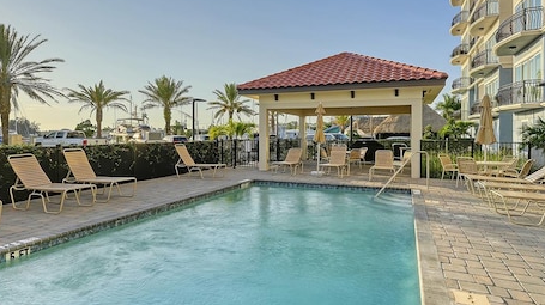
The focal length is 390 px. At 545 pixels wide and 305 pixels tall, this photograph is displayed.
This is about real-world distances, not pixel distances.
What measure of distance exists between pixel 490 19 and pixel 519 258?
26178 millimetres

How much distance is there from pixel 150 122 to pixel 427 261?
51.0m

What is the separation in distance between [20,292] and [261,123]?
1144 cm

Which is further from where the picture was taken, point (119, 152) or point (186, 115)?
point (186, 115)

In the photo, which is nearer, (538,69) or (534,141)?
(534,141)

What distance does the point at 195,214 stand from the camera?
815cm

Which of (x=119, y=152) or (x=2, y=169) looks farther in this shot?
(x=119, y=152)

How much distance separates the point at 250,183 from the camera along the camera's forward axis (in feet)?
39.9

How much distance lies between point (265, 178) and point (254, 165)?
443 cm

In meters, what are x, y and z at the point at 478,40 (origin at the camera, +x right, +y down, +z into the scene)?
(16.33, -8.99, 31.47)

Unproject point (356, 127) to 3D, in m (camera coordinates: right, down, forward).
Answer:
(9.77, -3.00, 46.03)

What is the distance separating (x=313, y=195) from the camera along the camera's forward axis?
10752 mm

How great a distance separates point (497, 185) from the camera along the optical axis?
8206mm

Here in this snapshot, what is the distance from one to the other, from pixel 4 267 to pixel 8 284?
45cm

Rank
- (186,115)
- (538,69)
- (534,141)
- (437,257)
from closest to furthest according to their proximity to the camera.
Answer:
(437,257), (534,141), (538,69), (186,115)

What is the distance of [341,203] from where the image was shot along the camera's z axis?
31.6ft

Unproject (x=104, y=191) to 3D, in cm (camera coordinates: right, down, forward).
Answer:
(-414, 97, 937)

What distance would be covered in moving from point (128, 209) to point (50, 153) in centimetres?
295

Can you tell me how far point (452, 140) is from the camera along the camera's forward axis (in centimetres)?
1391

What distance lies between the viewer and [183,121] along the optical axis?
50.9 metres

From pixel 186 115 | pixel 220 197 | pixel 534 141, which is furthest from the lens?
pixel 186 115

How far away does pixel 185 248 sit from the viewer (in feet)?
19.7

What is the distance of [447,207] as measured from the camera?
8100 millimetres
